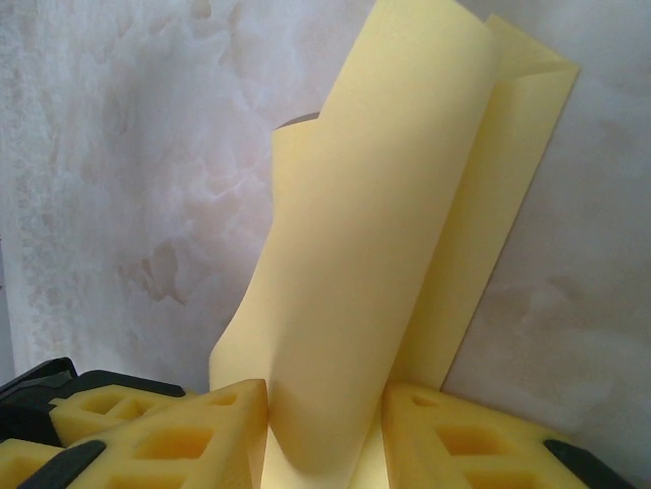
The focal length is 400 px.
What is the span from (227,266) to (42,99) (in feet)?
0.921

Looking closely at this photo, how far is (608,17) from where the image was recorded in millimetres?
60

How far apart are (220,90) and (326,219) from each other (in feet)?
0.263

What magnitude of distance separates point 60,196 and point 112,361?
138 mm

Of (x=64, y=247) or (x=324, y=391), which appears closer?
(x=324, y=391)

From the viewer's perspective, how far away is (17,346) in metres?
0.519

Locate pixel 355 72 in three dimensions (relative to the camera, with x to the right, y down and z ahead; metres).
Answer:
(0.006, -0.034, 0.077)

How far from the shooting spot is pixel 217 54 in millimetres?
135

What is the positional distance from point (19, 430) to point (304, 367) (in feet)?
0.337

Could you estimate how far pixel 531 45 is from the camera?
2.68 inches

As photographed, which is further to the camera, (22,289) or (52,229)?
(22,289)

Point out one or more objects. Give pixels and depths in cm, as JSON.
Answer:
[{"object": "sheet", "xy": [387, 234], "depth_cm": 7.5}]

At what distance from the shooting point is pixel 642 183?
0.195ft

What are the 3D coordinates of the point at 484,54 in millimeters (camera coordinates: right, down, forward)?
(26, -32, 66)

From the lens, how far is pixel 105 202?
227mm

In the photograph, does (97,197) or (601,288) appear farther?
(97,197)

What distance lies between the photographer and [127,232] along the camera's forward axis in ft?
0.681

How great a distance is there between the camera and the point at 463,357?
8.2cm
